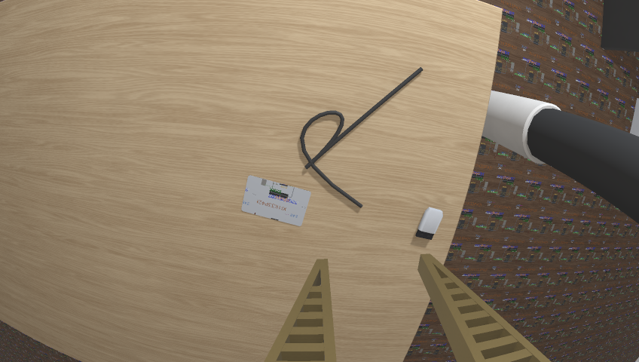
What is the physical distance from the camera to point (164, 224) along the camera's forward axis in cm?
43.5

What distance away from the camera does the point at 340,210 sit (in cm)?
42.6

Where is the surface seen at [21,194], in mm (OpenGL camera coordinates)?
(-575, -27, -419)

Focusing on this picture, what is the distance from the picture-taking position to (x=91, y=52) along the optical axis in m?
0.343

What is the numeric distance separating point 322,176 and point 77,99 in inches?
15.13

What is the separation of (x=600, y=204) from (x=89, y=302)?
2.284 metres

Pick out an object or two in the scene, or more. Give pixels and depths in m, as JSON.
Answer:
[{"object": "plug", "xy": [429, 223], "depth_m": 0.423}, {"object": "card", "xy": [275, 200], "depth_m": 0.421}]

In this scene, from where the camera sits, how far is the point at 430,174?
16.11 inches

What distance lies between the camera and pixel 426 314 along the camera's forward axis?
1.553 m

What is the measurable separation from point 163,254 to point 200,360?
26.9 cm

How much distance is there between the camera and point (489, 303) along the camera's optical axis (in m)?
1.547

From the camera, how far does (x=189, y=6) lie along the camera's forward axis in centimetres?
33.1

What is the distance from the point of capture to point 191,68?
0.359 metres

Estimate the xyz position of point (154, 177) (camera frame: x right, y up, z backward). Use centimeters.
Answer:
(-23.5, 0.5, -40.9)

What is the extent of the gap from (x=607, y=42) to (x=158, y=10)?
70.87 inches

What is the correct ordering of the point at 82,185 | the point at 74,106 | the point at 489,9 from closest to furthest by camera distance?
the point at 489,9 < the point at 74,106 < the point at 82,185

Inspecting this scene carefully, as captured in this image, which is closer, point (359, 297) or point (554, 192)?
point (359, 297)

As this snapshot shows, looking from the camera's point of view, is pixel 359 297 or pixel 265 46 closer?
pixel 265 46
